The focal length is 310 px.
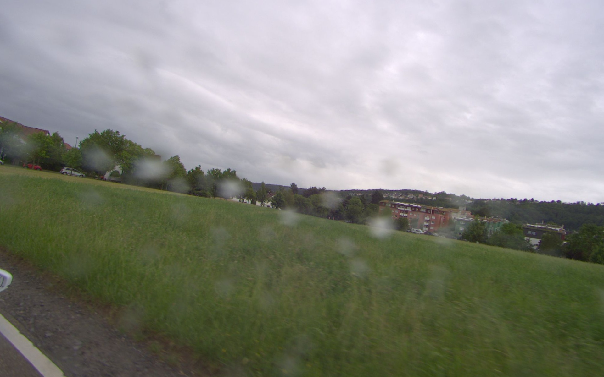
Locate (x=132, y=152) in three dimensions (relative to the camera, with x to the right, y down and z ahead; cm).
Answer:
(-3723, -928, 6754)

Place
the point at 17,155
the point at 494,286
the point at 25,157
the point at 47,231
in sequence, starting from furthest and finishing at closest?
the point at 17,155 > the point at 25,157 > the point at 494,286 > the point at 47,231

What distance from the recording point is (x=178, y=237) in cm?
660

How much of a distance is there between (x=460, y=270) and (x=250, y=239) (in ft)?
17.6

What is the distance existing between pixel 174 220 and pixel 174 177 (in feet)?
225

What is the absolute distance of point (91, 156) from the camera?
62.6m

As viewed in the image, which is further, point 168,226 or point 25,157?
point 25,157

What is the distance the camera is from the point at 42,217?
6.47 meters

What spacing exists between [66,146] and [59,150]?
272 cm

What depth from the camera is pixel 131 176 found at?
6874 centimetres

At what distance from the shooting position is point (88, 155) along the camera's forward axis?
62802 millimetres

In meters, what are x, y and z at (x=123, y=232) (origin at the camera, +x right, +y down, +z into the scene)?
(-3.38, 0.64, 5.84)

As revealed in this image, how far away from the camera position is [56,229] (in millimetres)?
5658

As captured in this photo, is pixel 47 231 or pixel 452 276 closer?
pixel 47 231

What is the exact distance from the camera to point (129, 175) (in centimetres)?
6904

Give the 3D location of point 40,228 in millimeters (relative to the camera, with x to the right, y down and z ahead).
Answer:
(-4974, 569, 5874)

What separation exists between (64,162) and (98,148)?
17.6 m

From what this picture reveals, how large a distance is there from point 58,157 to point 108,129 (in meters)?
15.7

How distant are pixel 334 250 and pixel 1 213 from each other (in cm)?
769

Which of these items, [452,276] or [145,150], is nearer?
[452,276]

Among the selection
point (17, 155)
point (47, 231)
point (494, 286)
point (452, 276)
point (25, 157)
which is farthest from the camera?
point (17, 155)

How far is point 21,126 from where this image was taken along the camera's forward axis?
6926 centimetres

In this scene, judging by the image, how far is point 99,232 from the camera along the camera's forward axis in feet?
18.4
